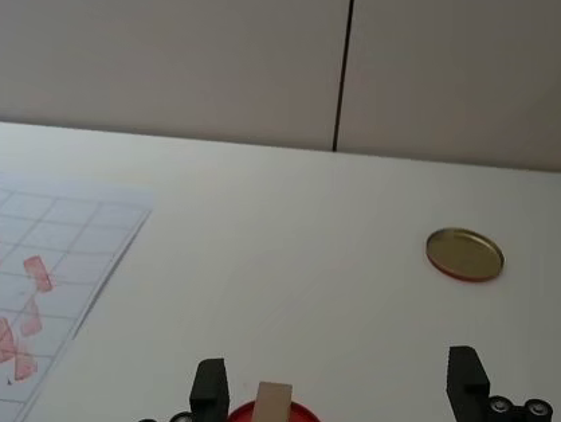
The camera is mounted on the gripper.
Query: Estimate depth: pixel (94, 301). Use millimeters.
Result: 380mm
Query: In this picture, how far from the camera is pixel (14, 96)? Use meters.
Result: 0.563m
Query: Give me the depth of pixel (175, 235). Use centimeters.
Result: 44.3cm
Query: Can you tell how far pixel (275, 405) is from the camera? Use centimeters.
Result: 27.6cm
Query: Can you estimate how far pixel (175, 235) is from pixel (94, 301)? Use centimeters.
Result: 8.8cm
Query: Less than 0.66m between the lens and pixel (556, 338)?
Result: Yes
